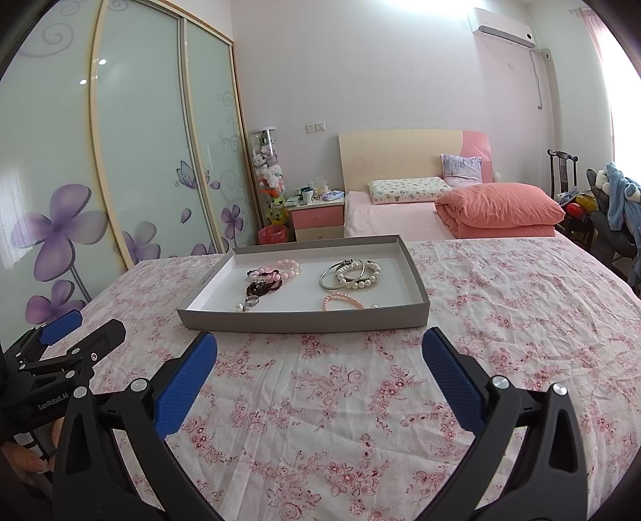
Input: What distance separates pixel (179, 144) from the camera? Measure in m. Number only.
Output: 1.233
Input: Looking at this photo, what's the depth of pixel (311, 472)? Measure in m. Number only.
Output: 0.133
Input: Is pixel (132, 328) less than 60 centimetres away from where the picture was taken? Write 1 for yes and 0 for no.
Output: 1
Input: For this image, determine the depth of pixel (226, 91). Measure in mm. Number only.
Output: 1703
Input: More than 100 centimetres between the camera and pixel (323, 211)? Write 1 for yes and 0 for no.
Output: 1
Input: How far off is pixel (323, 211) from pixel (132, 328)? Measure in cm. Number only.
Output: 178.4
